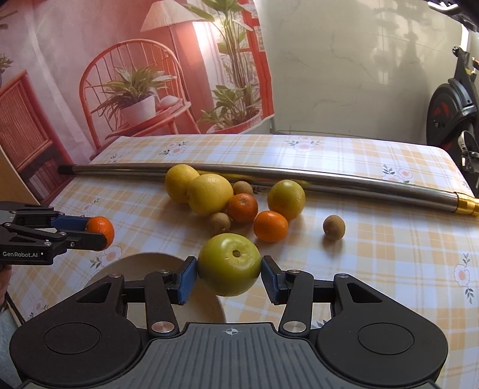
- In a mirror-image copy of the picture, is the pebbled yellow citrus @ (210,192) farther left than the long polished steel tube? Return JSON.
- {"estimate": "no"}
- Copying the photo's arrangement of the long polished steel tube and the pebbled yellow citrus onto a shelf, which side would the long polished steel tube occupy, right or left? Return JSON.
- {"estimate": "right"}
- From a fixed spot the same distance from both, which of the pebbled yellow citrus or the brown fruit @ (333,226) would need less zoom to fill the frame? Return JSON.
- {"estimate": "the pebbled yellow citrus"}
